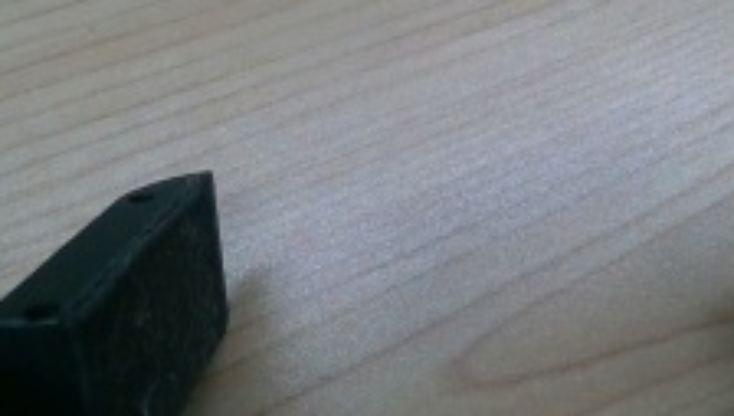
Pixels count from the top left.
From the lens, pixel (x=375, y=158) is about 4.7 inches away.
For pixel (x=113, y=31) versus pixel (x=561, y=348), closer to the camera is pixel (x=561, y=348).
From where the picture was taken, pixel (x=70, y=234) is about 4.6 inches away.
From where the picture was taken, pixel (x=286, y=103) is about 4.9 inches away.
